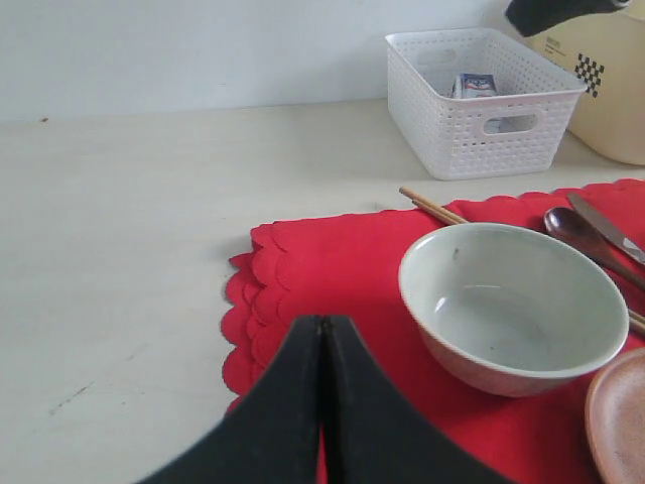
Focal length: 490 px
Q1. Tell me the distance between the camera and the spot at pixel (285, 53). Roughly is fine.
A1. Around 63 centimetres

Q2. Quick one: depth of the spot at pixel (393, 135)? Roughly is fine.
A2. Around 59 centimetres

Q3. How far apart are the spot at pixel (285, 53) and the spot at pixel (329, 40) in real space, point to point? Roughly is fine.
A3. Around 6 centimetres

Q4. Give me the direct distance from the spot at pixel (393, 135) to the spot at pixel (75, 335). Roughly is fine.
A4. Around 40 centimetres

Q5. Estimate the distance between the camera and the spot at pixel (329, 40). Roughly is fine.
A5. Around 62 centimetres

